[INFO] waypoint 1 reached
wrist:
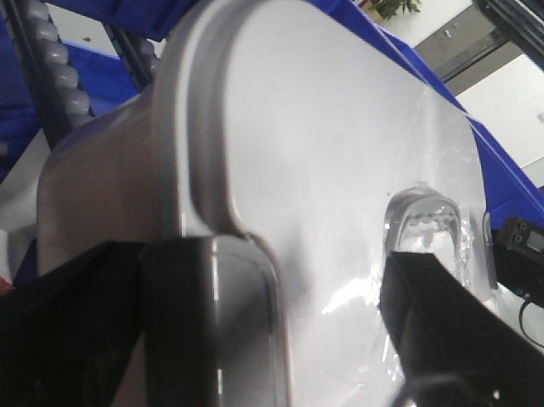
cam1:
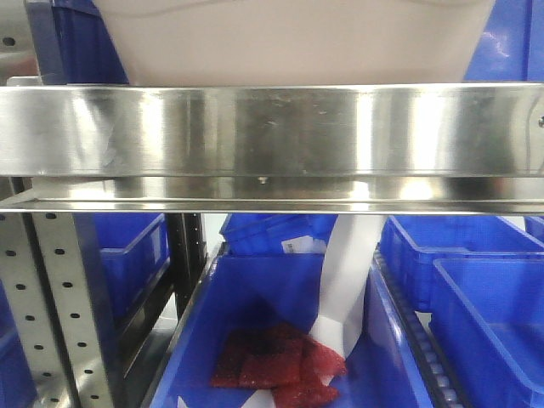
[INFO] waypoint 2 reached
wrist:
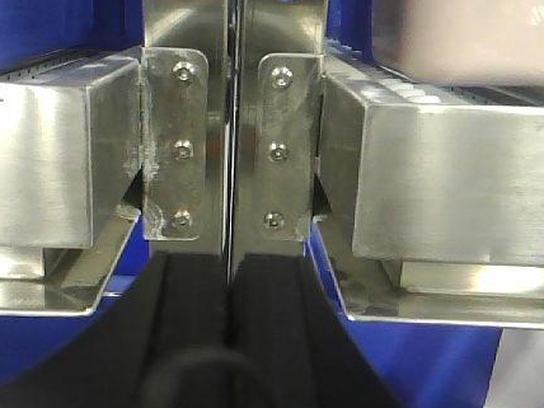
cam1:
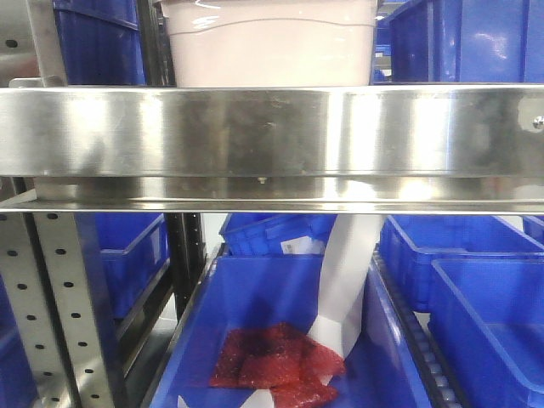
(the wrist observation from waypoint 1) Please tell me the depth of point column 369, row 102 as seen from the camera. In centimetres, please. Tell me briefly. The scene depth at point column 369, row 102 is 18.1 centimeters.
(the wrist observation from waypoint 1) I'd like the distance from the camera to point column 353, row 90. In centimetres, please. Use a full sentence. The distance from the camera to point column 353, row 90 is 17.1 centimeters.
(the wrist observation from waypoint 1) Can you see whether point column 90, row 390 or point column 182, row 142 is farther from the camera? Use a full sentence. Comparing point column 90, row 390 with point column 182, row 142, the object at greater depth is point column 182, row 142.
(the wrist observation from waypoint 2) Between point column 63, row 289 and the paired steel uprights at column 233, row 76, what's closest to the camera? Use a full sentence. Out of point column 63, row 289 and the paired steel uprights at column 233, row 76, closest to the camera is point column 63, row 289.
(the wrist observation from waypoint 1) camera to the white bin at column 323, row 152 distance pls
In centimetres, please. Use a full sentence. Relative to the camera, the white bin at column 323, row 152 sits at a depth of 14.9 centimeters.
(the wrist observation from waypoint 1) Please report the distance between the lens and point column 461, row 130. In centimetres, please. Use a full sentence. The distance from the camera to point column 461, row 130 is 29.7 centimeters.
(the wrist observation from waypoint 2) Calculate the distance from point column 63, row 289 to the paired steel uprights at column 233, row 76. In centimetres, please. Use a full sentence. Measured in 3D, the distance from point column 63, row 289 to the paired steel uprights at column 233, row 76 is 16.1 centimeters.
